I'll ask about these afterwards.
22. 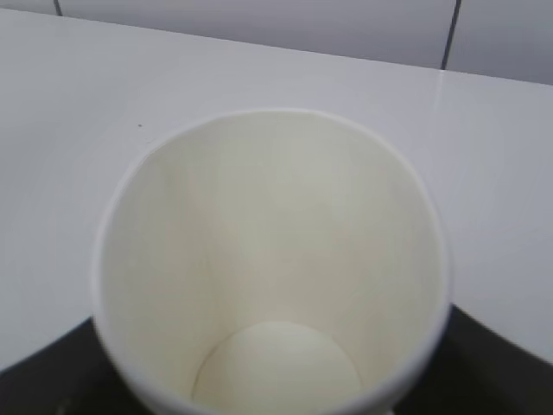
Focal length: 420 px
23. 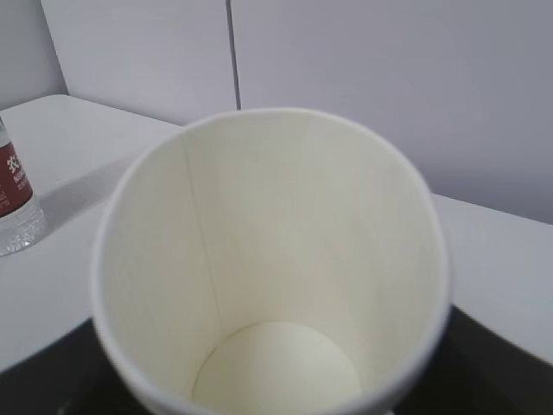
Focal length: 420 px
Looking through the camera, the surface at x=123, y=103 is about 27 inches away.
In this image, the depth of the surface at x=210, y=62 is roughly 20 inches.
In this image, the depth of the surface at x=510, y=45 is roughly 13 inches.
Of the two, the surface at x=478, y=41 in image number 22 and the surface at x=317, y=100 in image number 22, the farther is the surface at x=478, y=41 in image number 22.
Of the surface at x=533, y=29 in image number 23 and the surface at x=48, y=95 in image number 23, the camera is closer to the surface at x=533, y=29 in image number 23.
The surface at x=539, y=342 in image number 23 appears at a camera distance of 10 inches.
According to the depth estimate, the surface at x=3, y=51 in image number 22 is 15 inches from the camera.
